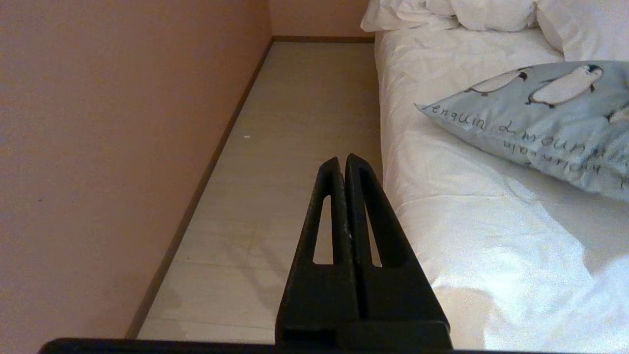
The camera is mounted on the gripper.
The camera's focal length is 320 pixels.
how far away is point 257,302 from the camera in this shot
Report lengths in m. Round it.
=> approximately 1.02 metres
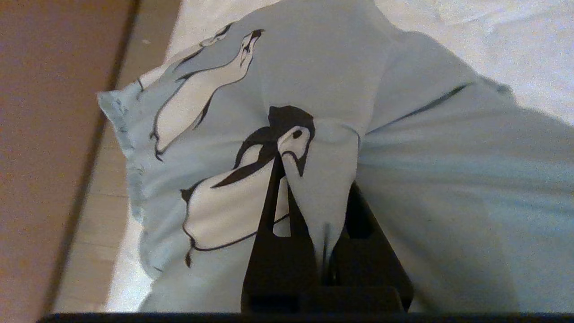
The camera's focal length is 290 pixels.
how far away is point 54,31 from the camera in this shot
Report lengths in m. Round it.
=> approximately 1.02 metres
